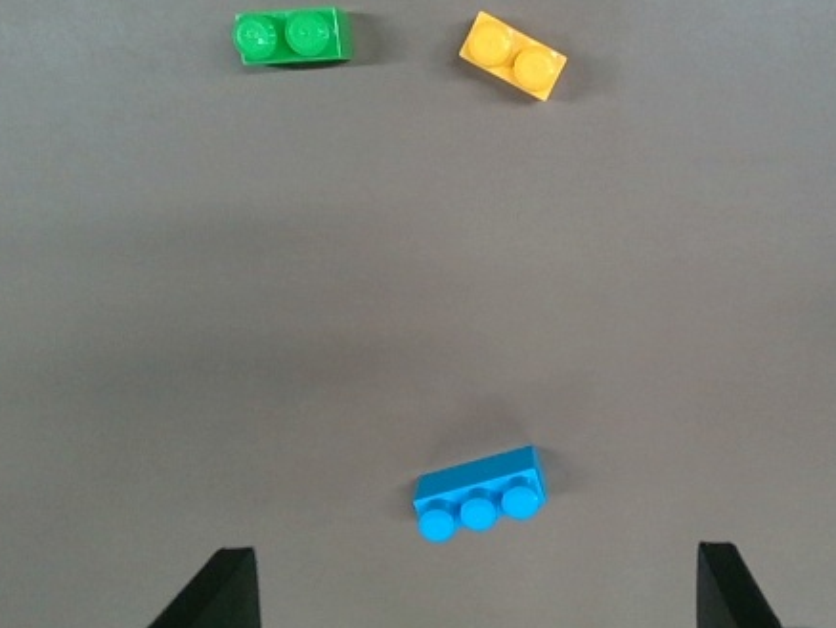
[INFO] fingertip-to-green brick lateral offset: left by 129 mm
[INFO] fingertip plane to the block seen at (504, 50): 312 mm
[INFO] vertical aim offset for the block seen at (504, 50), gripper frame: up by 176 mm
